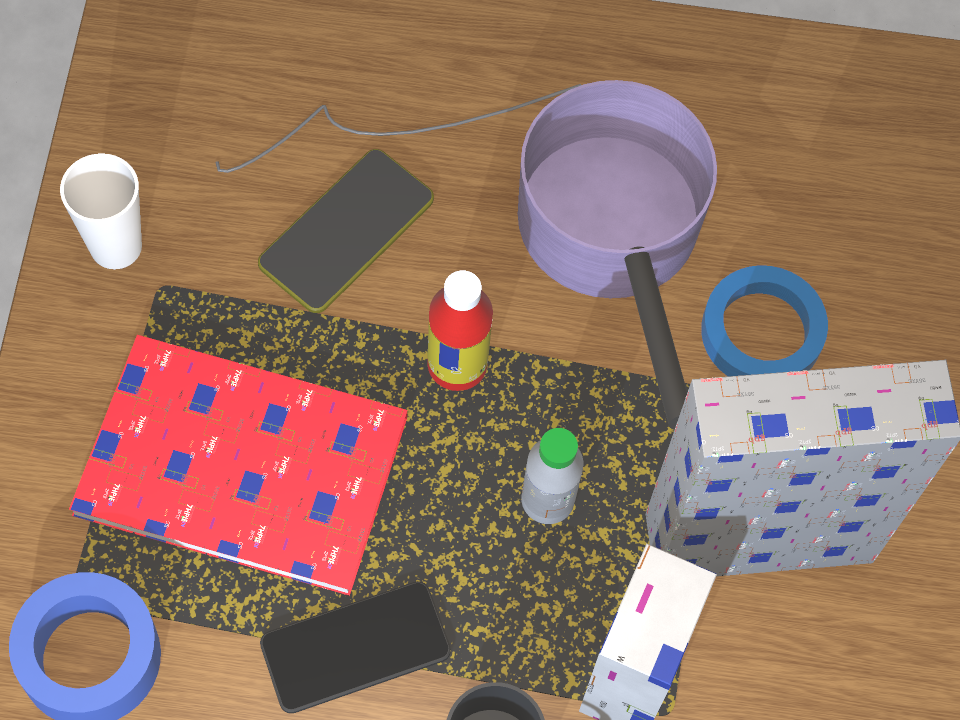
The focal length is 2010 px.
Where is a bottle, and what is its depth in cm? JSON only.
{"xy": [552, 477], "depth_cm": 161.1}
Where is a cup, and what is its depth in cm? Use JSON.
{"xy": [102, 198], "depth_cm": 175.7}
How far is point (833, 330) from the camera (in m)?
1.786
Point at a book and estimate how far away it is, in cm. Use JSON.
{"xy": [240, 464], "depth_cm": 169.3}
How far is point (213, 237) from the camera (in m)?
1.799
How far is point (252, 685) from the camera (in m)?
1.638
